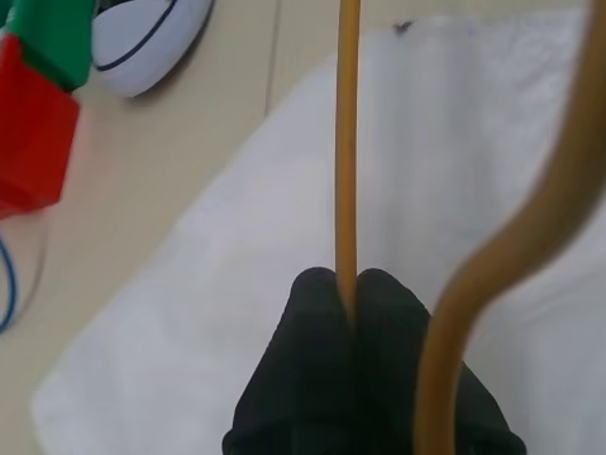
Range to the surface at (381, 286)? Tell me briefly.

It's about 8.2 centimetres away.

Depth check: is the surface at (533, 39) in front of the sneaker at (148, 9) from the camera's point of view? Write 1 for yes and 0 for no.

1

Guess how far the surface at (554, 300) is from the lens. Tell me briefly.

18.6 centimetres.

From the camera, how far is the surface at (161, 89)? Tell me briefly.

It's roughly 38.4 centimetres from the lens.

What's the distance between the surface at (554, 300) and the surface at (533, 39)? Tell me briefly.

12.5 centimetres or so.

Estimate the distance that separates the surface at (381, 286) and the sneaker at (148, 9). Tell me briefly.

34.2 centimetres or so.

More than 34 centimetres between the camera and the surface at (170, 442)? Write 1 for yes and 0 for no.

0

